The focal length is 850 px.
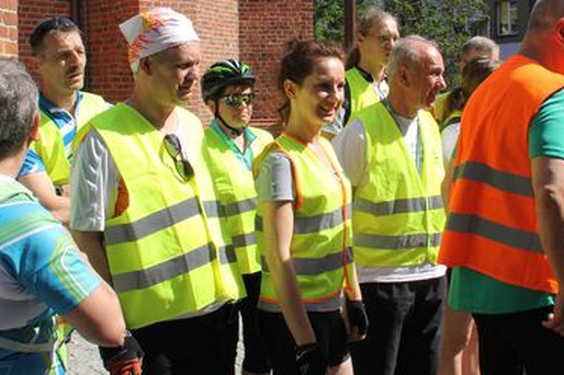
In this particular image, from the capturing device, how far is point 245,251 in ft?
14.6

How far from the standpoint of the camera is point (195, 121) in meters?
3.39

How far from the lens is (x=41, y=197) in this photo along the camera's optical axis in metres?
3.18

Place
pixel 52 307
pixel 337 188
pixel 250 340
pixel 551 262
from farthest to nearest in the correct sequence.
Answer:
pixel 250 340, pixel 337 188, pixel 551 262, pixel 52 307

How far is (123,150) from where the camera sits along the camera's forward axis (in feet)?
9.50

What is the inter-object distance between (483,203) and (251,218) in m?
1.74

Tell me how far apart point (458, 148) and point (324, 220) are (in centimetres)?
60

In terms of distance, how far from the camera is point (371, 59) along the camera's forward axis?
517cm

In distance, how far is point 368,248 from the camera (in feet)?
12.3

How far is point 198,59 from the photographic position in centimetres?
306

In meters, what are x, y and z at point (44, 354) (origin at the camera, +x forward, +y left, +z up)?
(2.31, 0.63, -0.44)

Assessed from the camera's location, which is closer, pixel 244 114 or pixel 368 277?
pixel 368 277

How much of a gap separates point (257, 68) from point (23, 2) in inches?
154

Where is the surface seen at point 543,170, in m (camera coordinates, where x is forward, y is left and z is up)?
(2.72, -0.85, 0.06)

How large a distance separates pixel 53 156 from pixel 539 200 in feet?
7.95

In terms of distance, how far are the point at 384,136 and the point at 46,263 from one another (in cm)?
201

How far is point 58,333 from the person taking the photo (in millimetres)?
2772

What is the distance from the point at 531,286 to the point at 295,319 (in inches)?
32.5

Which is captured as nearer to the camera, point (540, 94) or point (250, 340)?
point (540, 94)

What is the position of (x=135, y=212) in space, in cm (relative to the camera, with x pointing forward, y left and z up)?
(289, 49, -8)

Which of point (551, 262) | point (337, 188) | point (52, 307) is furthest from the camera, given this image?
point (337, 188)

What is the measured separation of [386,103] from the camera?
12.7 feet
